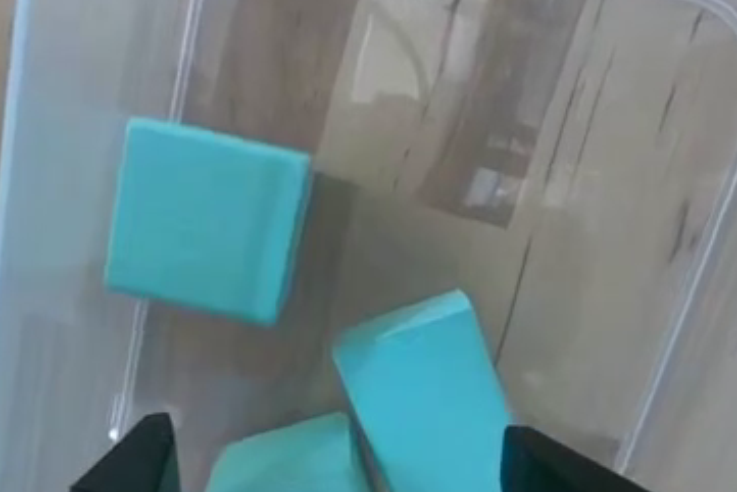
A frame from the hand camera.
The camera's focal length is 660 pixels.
Give me the width of the teal cube near (211, 199), please.
The real-world width of the teal cube near (211, 199) is close to 3.0 centimetres.
